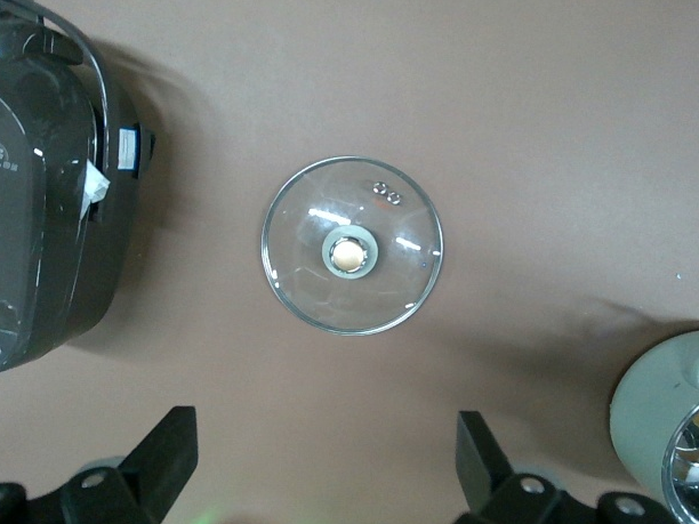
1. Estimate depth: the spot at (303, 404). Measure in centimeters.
64.7 centimeters.
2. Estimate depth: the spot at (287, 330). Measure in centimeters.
62.5 centimeters.
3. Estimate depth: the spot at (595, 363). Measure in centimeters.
60.8 centimeters.
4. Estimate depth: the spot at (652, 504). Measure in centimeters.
10.7 centimeters.
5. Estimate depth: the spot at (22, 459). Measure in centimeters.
69.2 centimeters.
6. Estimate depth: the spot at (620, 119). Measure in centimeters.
54.4 centimeters.
